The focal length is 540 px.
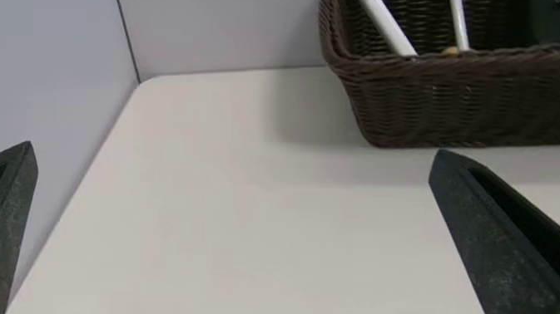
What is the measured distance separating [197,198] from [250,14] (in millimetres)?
238

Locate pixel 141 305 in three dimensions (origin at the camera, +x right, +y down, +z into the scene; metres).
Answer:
(-0.097, 0.104, 0.363)

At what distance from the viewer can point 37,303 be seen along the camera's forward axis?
0.369 metres

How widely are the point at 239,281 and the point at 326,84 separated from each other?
27.5 centimetres

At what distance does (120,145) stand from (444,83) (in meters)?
0.302

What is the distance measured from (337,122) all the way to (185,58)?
211 mm

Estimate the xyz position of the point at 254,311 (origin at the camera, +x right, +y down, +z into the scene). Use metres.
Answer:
(-0.018, 0.102, 0.355)

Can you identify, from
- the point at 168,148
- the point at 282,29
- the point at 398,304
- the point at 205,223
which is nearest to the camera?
the point at 398,304

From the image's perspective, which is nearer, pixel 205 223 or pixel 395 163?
pixel 205 223

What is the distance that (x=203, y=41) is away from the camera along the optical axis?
2.007ft

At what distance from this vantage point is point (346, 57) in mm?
416

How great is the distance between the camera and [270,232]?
1.353 ft

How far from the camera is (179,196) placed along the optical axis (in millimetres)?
455

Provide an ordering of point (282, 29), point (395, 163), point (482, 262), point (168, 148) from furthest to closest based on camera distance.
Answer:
point (282, 29) > point (168, 148) > point (395, 163) > point (482, 262)

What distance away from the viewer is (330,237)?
0.404m

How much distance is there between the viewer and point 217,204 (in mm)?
444

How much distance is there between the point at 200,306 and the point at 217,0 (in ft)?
1.152

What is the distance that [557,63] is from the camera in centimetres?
38.9

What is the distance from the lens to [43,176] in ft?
1.401

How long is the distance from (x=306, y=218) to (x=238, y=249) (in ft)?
0.197

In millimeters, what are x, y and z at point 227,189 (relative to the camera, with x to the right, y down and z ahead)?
(-46, 28, 457)

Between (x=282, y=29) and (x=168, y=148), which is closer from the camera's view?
(x=168, y=148)

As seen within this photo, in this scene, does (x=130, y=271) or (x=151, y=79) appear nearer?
(x=130, y=271)
